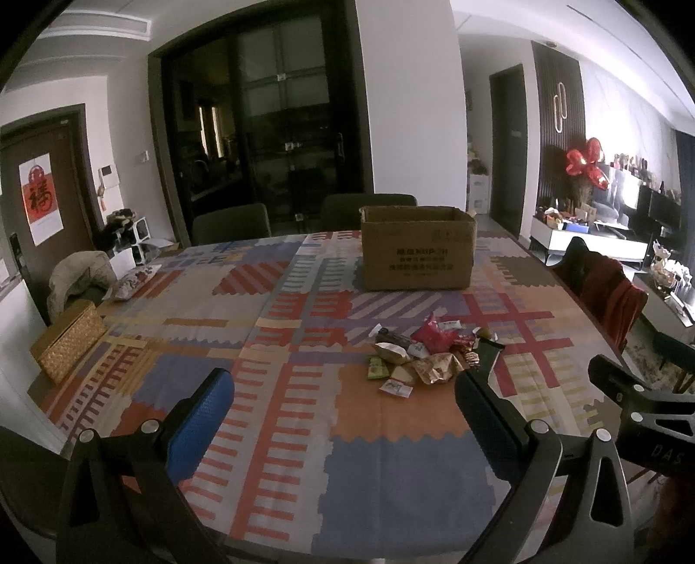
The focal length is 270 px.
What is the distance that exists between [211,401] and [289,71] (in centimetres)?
187.9

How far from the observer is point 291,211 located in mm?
1774

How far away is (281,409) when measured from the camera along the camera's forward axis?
34.0 cm

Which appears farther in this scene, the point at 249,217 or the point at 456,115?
the point at 456,115

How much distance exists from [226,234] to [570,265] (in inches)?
50.91

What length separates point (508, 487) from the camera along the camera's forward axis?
201 mm

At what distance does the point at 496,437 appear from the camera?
6.8cm

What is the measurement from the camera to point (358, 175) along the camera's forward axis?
5.137ft

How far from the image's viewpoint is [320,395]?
0.36 m

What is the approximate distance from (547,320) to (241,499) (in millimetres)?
595

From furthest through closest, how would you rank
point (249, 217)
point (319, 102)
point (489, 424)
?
point (319, 102), point (249, 217), point (489, 424)

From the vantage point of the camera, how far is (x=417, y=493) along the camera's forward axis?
0.22 metres

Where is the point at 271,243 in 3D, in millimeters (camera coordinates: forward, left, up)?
(898, 254, 180)

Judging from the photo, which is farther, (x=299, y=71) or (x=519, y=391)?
(x=299, y=71)

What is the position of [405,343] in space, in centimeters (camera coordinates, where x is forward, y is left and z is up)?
(40.9, -9.7, -7.6)

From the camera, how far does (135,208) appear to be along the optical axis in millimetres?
1638

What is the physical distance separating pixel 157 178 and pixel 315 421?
2.13 metres

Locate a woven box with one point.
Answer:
[70,342]

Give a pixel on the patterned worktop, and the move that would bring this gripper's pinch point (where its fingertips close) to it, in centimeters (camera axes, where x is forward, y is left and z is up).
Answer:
(278, 416), offset (19.8, 9.0, -13.1)
